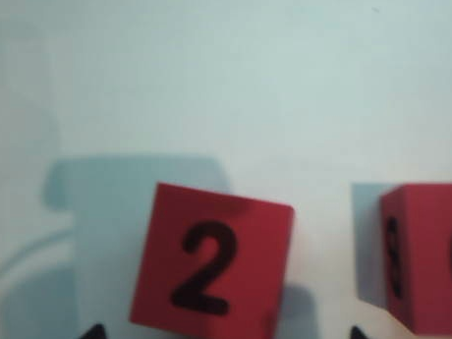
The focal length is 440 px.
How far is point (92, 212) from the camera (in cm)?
21.8
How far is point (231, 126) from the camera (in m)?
0.219
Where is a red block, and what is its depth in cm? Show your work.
Position in the image: (209, 283)
Endpoints: (199, 337), (229, 195)
Span in pixels = sqrt((229 - 199)^2 + (337 - 195)^2) = 145 px
True span ≈ 5.0 cm
Distance = focal length * true span / span in pixels = 440 * 5.0 / 145 = 15.2 cm
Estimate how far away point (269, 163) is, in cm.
21.5
